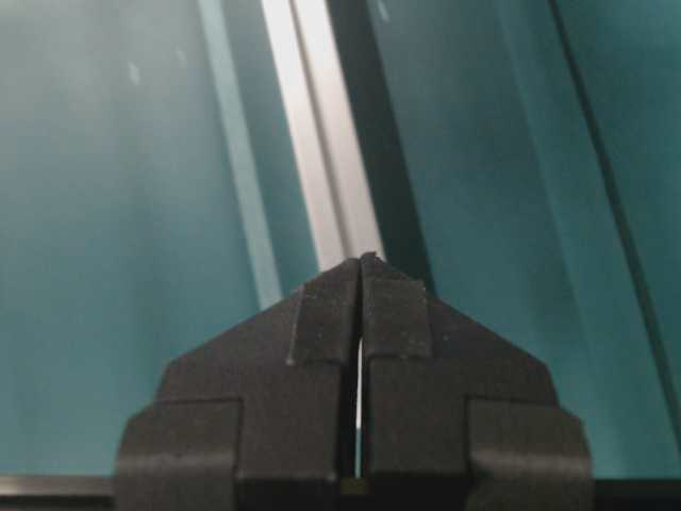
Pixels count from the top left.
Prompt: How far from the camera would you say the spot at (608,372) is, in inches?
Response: About 13.5 inches from the camera.

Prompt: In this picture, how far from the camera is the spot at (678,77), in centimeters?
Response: Maybe 35.5 centimeters.

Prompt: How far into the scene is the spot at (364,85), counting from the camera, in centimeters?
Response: It's about 37.0 centimeters away.

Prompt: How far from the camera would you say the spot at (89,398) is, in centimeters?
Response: I'd estimate 36.3 centimeters.

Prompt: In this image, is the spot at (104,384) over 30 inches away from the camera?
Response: nope

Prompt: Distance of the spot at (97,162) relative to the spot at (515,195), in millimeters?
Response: Around 226 millimeters.

